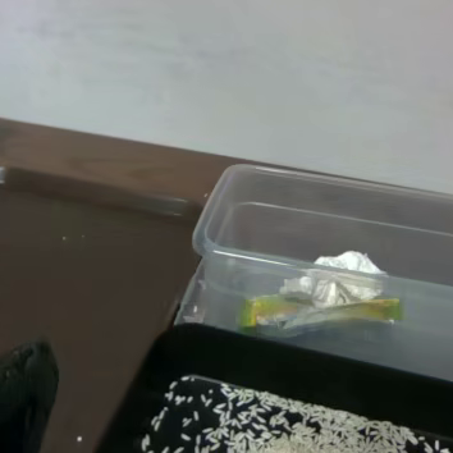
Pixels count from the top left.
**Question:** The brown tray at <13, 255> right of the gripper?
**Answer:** nope

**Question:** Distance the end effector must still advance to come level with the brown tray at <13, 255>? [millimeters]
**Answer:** 252

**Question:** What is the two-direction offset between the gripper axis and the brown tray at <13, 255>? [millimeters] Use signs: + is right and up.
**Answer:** (-217, -111)

